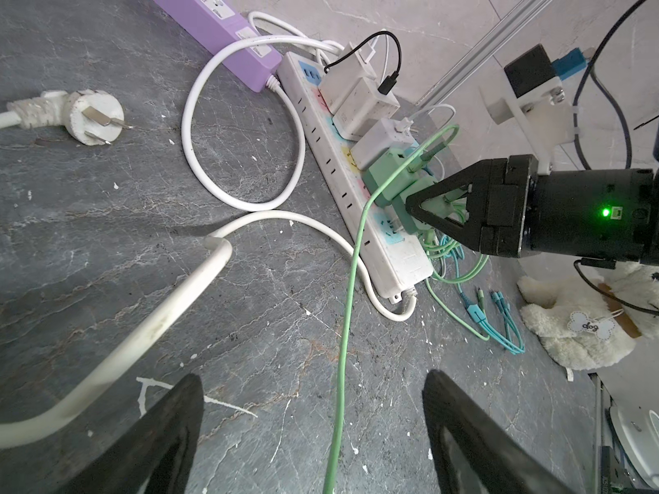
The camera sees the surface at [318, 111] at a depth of 31.3 cm.
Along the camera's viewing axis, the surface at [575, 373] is 56.7 cm out.
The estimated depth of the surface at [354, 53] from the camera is 29.1 cm.
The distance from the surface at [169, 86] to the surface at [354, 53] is 18.9 cm.
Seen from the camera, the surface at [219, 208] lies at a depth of 21.1 cm.
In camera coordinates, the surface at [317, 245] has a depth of 26.4 cm.
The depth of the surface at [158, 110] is 21.1 cm.
